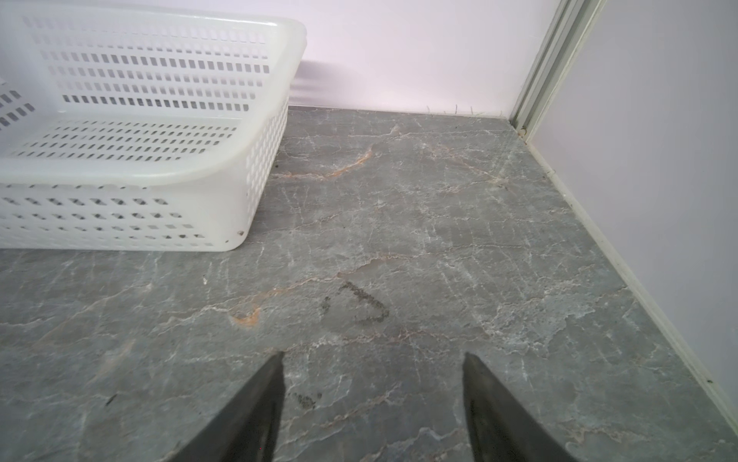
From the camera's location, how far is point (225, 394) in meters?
0.150

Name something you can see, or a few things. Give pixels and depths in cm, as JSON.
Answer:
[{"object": "perforated basket", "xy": [160, 168], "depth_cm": 11.8}]

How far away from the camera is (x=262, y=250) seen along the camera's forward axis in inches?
8.40

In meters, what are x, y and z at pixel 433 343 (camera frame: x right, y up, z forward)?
(0.041, -0.077, 0.176)

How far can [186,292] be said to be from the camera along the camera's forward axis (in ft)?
0.615

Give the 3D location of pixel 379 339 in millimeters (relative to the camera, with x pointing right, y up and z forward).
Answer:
(5, -74, 175)

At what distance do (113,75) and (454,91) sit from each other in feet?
1.475

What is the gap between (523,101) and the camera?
42.1cm

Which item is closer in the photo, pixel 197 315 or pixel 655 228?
pixel 197 315

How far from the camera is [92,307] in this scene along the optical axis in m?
0.176

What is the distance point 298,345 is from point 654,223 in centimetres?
34.1

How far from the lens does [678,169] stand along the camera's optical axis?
0.771 ft

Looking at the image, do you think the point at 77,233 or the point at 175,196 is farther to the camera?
the point at 77,233

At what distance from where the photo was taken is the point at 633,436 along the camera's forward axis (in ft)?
0.492

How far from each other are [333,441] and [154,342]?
12.6 centimetres

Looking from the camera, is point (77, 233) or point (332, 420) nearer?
point (332, 420)

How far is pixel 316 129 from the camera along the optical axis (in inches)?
13.27

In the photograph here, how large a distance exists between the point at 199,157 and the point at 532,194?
12.06 inches
